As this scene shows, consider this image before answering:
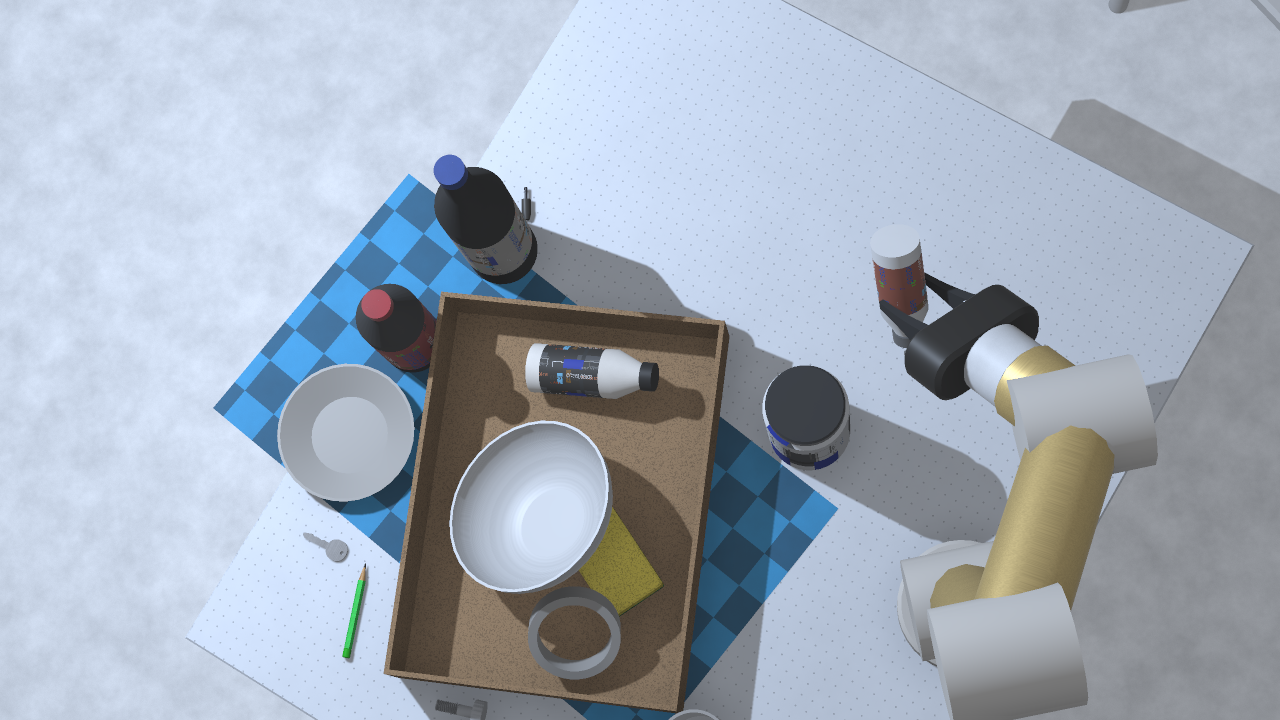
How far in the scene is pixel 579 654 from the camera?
2.185 m

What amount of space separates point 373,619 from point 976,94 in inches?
53.40

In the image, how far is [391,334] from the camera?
2.133 meters

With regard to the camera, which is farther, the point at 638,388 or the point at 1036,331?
the point at 638,388

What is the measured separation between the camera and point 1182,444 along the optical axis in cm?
297.3

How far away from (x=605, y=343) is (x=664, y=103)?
0.902ft

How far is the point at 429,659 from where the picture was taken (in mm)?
2201

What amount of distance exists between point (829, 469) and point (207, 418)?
4.128 ft

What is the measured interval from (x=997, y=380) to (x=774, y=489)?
383 mm

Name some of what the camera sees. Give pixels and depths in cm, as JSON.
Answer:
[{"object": "bolt", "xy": [463, 709], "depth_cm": 216.9}, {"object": "bottle", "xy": [900, 274], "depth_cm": 197.3}]

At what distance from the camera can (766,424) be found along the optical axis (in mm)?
2081

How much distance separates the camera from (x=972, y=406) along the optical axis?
2197 millimetres

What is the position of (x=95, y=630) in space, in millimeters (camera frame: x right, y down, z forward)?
(-798, 397, 3086)

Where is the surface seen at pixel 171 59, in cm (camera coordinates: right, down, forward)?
(-72.5, -46.5, 325.8)

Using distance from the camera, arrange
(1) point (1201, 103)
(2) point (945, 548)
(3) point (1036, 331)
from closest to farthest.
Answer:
(3) point (1036, 331), (2) point (945, 548), (1) point (1201, 103)

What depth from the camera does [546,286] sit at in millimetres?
2272

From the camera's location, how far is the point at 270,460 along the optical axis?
311.0 cm

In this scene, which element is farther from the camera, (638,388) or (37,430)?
(37,430)
